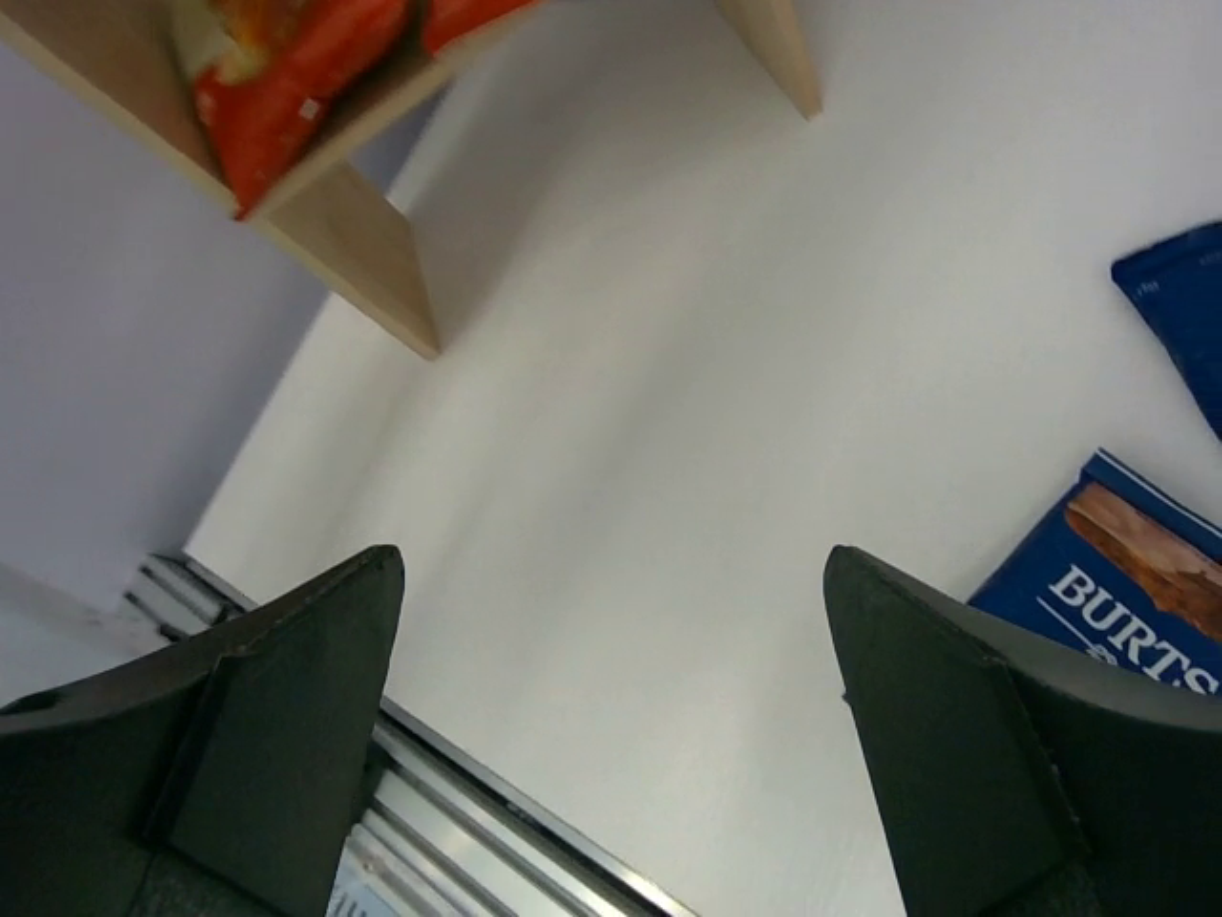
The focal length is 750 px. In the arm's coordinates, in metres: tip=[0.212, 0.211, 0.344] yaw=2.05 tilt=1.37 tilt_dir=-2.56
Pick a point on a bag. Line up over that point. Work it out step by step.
Bag: at (1114, 577)
Where the gripper would land: (887, 741)
Gap right in the picture ≈ 0.125 m
Gap up in the picture ≈ 0.066 m
Picture right, in the arm's axes = (cos(yaw), sin(yaw)) = (cos(2.05), sin(2.05)) = (-0.461, 0.887)
Picture up, in the arm's axes = (-sin(yaw), cos(yaw)) = (-0.887, -0.461)
Move = gap right × picture right + gap up × picture up = 0.125 × (-0.461, 0.887) + 0.066 × (-0.887, -0.461) = (-0.116, 0.080) m
Target = tip + move = (0.212, 0.211) + (-0.116, 0.080) = (0.096, 0.291) m
Distance to move = √((-0.116)² + 0.080²) = 0.141 m
Already lined up (within 0.02 m)? 0.141 ≥ 0.02, so no
